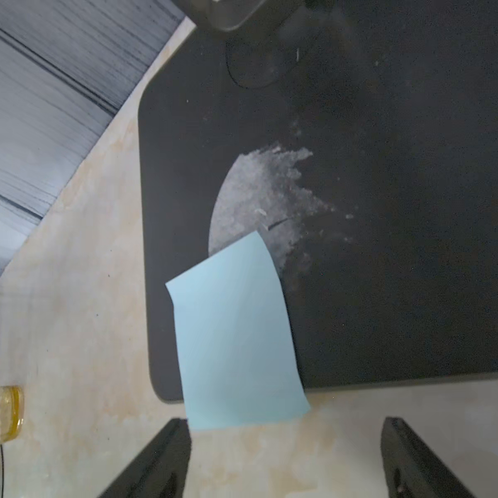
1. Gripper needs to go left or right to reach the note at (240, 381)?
Left.
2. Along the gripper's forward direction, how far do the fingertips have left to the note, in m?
0.027 metres.
